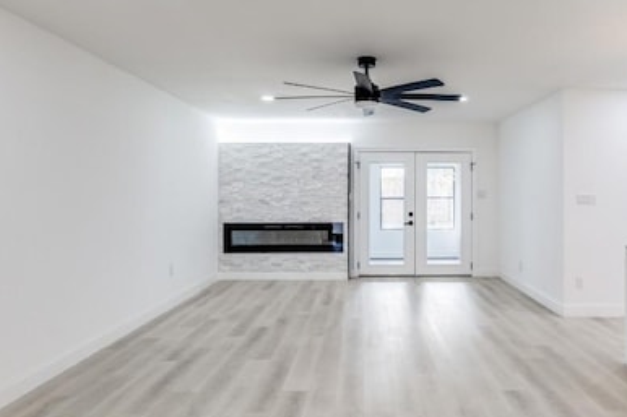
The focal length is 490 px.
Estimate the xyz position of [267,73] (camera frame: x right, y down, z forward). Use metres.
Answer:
(-0.44, -1.34, 4.79)

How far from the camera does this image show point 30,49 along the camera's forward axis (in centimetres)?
357

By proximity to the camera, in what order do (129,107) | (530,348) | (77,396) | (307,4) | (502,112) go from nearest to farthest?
(307,4), (77,396), (530,348), (129,107), (502,112)

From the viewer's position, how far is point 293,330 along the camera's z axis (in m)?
5.02

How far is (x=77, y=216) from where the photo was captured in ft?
13.7

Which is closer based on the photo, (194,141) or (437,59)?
(437,59)

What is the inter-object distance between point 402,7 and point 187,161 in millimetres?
4342

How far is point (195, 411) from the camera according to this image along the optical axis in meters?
3.23

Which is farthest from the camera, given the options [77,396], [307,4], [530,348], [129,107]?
[129,107]

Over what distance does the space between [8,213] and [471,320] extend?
428cm

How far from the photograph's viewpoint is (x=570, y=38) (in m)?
3.45

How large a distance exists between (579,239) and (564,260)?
0.95 ft

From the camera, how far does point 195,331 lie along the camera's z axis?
5.03 meters

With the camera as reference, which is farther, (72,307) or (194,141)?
(194,141)

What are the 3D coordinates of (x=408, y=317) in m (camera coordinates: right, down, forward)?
(1.07, 1.20, 5.40)

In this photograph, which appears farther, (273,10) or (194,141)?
(194,141)

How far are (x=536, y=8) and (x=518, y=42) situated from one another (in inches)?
28.9

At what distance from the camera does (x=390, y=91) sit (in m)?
4.21

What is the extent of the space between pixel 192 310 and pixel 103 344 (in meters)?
1.45

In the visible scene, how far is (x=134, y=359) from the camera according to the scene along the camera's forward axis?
14.0 feet

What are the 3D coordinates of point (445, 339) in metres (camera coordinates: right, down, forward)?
(1.25, 1.22, 4.53)

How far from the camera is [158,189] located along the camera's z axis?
5.75m

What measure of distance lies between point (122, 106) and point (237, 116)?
2.71 meters
